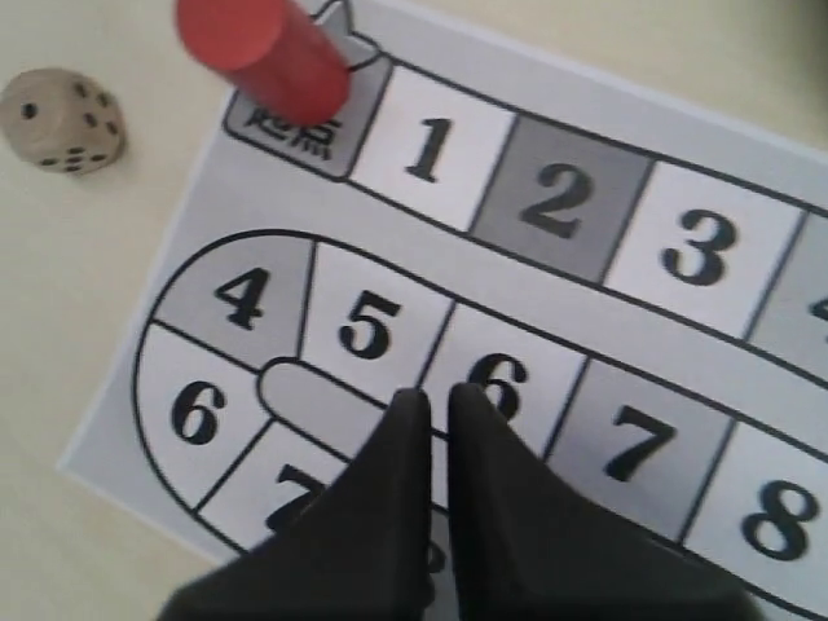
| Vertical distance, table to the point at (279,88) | 3.5 cm. |
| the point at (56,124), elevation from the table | 3.0 cm. |
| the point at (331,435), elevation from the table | 0.0 cm. |
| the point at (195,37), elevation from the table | 5.6 cm. |
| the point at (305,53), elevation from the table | 3.8 cm. |
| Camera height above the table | 21.6 cm. |
